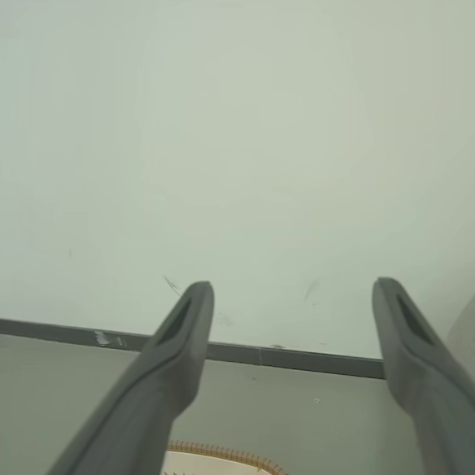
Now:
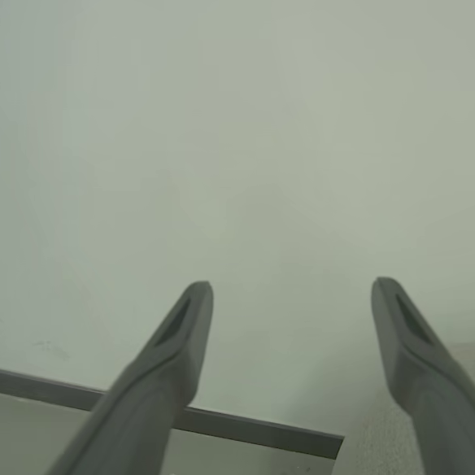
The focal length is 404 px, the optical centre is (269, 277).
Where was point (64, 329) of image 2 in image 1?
[231, 303]
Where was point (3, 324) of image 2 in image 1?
hidden
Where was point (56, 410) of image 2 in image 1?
[223, 365]
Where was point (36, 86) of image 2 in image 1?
[222, 145]
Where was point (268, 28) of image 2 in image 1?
[368, 93]
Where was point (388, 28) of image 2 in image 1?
[443, 83]
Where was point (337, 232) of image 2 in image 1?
[422, 210]
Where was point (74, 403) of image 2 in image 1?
[233, 358]
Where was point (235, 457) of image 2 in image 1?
[357, 387]
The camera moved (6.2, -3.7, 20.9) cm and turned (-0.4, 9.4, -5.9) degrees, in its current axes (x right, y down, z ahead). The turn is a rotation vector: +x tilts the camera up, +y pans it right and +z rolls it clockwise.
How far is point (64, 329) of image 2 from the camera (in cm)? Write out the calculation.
In image 1: (231, 303)
Lens distortion: small
With the camera's turn undone = (231, 303) rotated by (0.4, -9.4, 5.9) degrees = (160, 293)
Shift in x = 160 - 64 = 96 px
Pixels from centre = 160 - 269 = -109 px
Depth = (focal length * move right - pixels from centre * move ahead) / shift = (404 * 6.2 - (-109) * 20.9) / 96 = (2504.8 - (-2278.1)) / 96 = 4782.9 / 96 = 49.8 cm
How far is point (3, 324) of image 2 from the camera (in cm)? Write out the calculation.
In image 1: hidden, so can't triangulate
Depth by eye ≈ 50.9 cm
